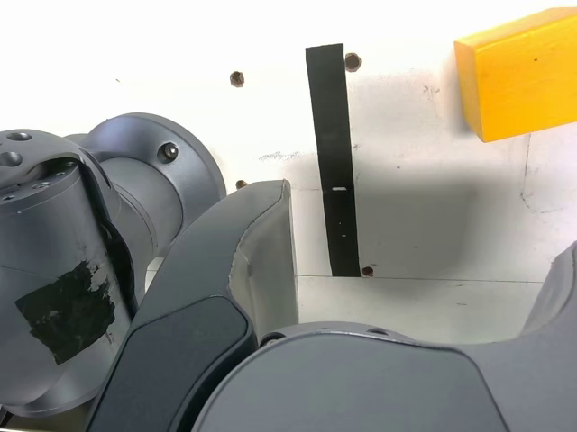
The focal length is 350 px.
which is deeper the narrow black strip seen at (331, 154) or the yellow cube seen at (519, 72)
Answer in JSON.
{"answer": "narrow black strip"}
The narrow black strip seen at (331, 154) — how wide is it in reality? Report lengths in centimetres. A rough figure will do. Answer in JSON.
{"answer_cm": 2}
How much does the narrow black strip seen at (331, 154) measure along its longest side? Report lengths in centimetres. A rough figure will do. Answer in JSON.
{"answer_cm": 15}
